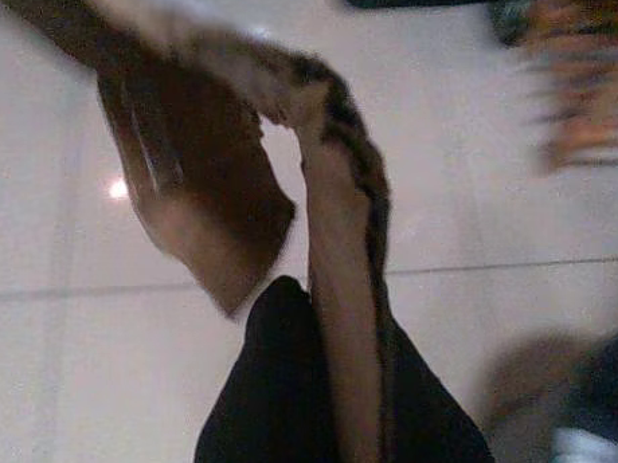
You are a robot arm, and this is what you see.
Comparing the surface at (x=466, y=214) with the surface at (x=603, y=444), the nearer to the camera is the surface at (x=603, y=444).
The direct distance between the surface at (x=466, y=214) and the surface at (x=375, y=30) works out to 33.6 centimetres.
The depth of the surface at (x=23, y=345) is 66.1 centimetres.
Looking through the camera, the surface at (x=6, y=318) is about 67.5 centimetres away.
